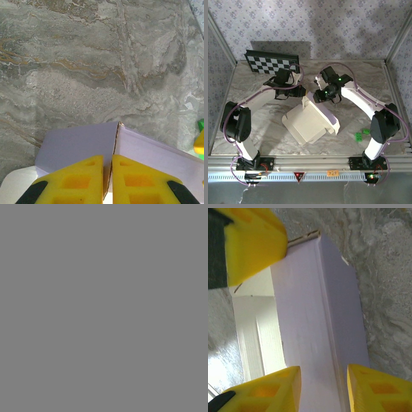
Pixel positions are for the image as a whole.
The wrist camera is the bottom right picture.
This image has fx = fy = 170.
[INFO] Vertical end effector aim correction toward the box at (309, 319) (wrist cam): up
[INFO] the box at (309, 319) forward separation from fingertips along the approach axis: 0.7 in
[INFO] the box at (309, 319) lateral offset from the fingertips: 0.3 in left
